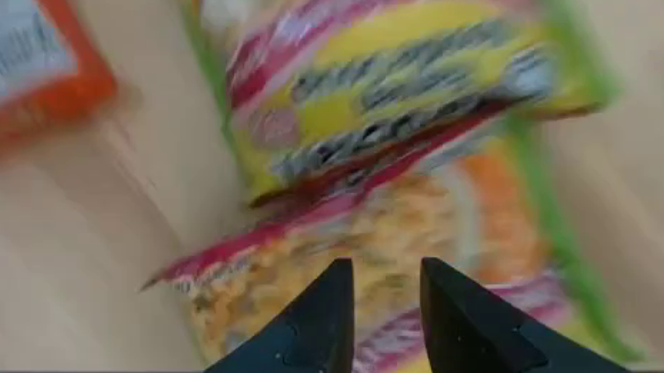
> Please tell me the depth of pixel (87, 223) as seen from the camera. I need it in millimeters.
It's roughly 172 mm from the lens.
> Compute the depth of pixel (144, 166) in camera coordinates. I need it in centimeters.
Maybe 17.4 cm.
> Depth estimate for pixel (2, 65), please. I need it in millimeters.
151 mm.
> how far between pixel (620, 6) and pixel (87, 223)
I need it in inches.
Just about 9.2 in.
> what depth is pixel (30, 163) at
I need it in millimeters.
It's 170 mm away.
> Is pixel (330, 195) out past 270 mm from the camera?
No.
